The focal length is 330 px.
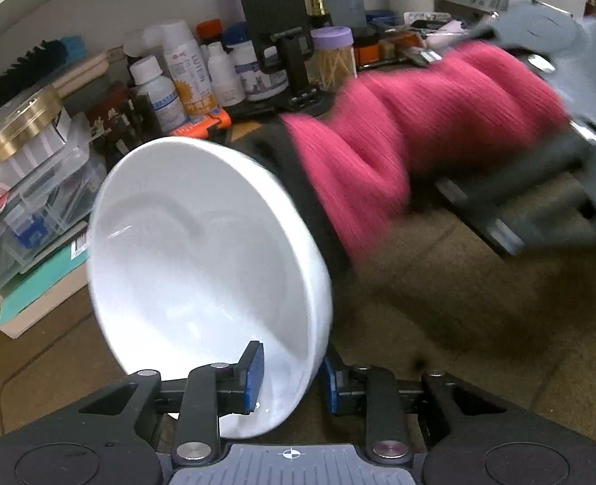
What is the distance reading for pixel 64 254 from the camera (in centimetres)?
23.7

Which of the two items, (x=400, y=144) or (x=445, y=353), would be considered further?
(x=445, y=353)

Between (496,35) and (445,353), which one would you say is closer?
(496,35)

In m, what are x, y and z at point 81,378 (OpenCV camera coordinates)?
(-0.149, 0.090, 0.179)

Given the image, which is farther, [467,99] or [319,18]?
[319,18]

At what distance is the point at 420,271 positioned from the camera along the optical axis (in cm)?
19.1

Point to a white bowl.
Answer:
[205,275]

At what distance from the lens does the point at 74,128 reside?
236 mm

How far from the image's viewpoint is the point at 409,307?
0.584 ft

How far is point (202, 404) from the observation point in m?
0.075

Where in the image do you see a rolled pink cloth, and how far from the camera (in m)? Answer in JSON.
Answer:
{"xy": [420, 141], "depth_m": 0.104}

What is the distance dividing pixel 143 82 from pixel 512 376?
40.3cm

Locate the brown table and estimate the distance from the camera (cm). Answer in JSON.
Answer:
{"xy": [486, 328], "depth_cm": 15.9}

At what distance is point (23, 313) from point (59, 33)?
312 millimetres

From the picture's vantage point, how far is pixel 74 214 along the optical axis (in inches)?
9.31

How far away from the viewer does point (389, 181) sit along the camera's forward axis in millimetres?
104

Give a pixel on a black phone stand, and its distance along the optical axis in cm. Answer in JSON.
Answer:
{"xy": [272, 20], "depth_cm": 26.8}

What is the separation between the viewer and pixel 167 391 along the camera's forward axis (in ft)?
0.283

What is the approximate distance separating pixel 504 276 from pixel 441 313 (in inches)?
2.01

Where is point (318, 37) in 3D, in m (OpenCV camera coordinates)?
(0.022, -0.217, 0.303)

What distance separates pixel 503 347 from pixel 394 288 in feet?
0.242
